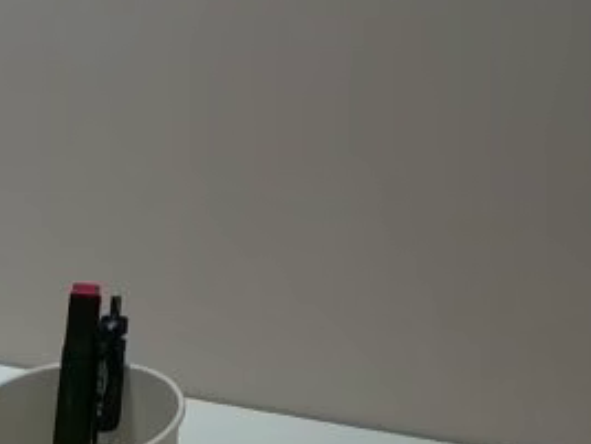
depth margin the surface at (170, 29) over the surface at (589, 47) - 2.6 inches
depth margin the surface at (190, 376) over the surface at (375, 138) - 3.3 inches
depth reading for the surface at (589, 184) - 17.9 inches
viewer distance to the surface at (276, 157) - 19.9 inches
